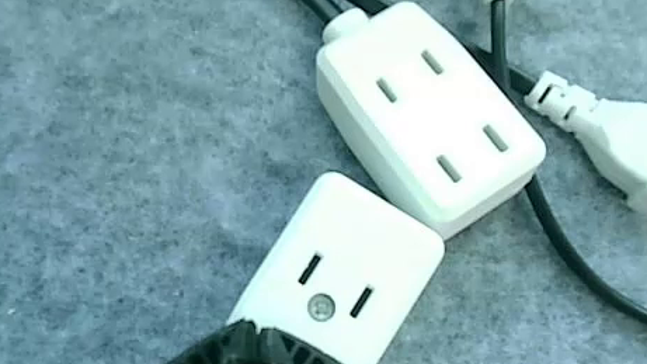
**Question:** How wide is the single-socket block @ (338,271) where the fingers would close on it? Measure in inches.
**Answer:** about 1.1 inches

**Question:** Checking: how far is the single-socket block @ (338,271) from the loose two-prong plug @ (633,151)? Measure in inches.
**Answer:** about 3.0 inches

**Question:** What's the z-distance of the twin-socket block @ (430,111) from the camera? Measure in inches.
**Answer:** about 5.1 inches

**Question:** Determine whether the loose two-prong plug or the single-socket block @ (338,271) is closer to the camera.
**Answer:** the single-socket block

